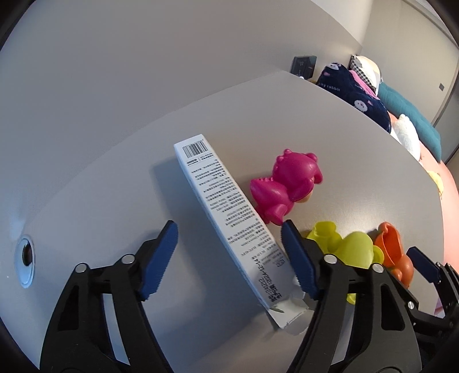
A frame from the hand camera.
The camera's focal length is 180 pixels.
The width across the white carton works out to 28 mm.
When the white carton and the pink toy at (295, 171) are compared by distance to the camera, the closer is the white carton.
